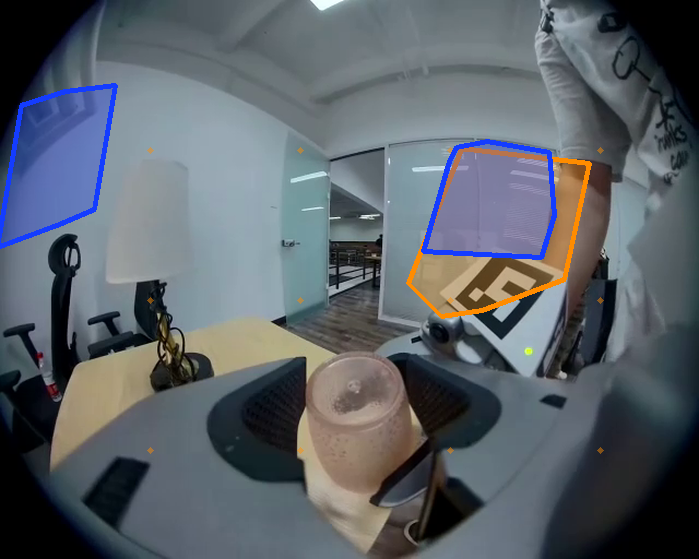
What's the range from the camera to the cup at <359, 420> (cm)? 7
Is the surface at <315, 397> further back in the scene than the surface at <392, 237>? no
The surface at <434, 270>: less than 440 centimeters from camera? yes
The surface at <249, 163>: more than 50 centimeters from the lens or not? yes
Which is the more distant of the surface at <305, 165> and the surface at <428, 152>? surface at <305, 165>
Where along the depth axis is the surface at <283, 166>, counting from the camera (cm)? 159
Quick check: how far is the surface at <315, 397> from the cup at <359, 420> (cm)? 3
